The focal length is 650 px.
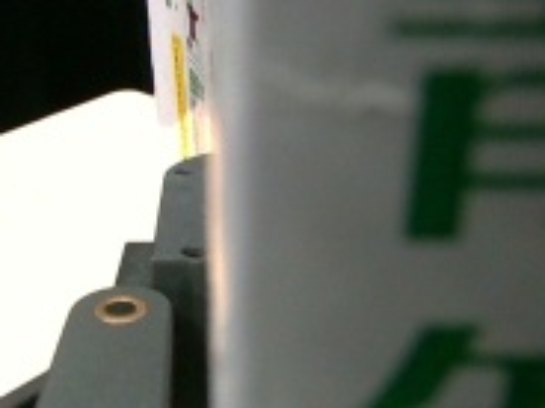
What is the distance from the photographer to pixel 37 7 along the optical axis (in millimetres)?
1652

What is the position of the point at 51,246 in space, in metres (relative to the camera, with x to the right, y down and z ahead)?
(-0.180, 0.035, 0.513)

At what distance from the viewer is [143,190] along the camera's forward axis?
0.591 m

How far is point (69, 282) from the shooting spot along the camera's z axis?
0.473 meters

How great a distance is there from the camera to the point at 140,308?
3.33 inches

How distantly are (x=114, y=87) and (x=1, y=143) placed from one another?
1250 mm

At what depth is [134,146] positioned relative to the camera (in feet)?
2.208

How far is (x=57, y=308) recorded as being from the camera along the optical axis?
1.468ft

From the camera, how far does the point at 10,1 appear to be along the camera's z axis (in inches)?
62.61

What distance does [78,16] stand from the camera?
1749 mm

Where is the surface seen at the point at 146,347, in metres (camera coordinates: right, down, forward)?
(-0.015, 0.017, 0.077)

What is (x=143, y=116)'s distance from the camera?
74.2 cm

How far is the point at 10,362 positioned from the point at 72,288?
7.7 centimetres

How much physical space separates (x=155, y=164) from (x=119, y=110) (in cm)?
15.1

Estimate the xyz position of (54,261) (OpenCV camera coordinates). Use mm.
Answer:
(-171, 45, 495)
